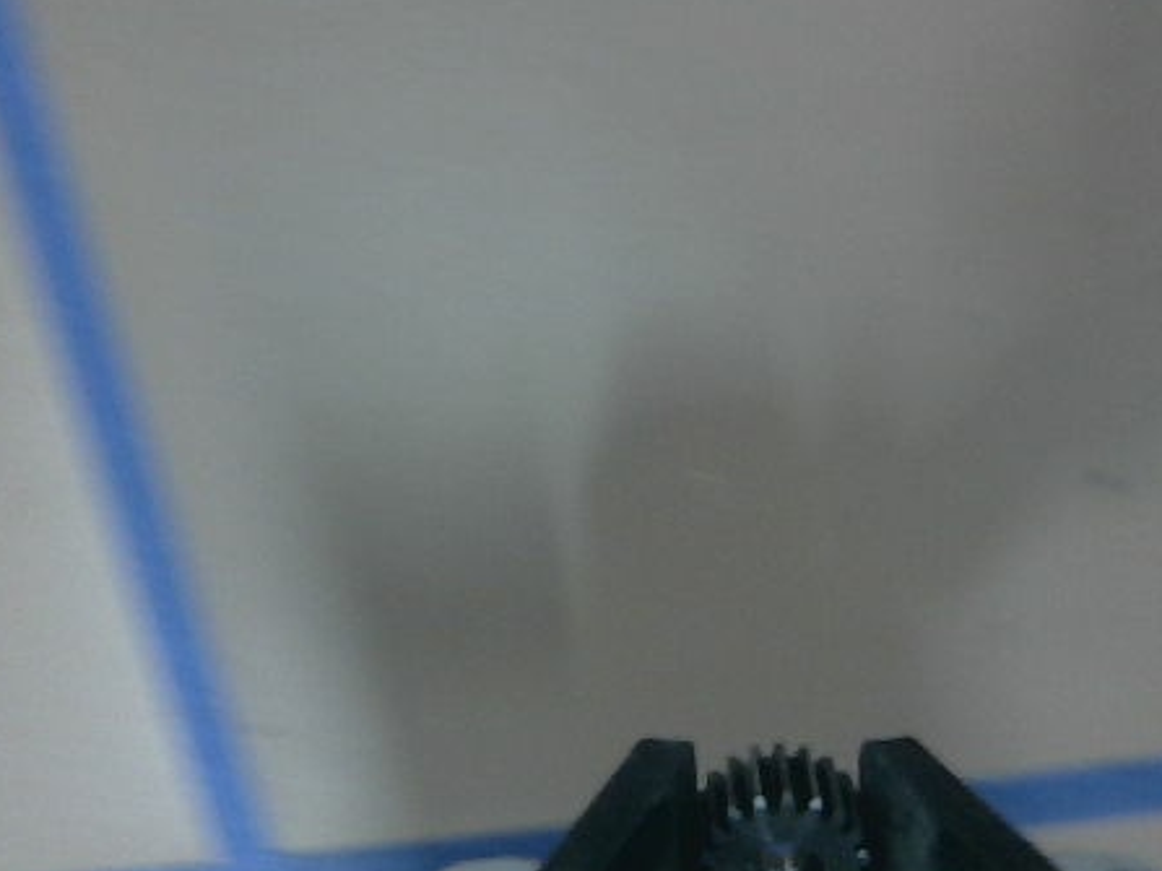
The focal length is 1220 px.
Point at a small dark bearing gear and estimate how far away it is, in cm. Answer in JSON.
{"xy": [786, 864], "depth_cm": 14.2}
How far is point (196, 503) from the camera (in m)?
0.198
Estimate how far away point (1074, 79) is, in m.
0.172
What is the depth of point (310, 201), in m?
0.185
